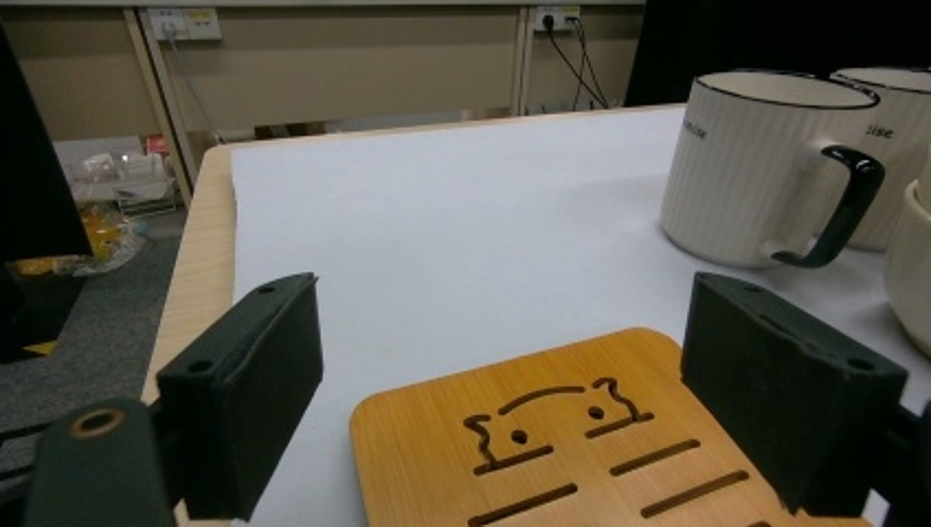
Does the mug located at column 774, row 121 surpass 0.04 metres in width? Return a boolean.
true
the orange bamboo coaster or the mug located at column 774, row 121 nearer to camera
The orange bamboo coaster, by the look of it.
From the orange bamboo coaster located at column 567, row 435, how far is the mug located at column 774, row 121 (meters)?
Around 0.184 metres.
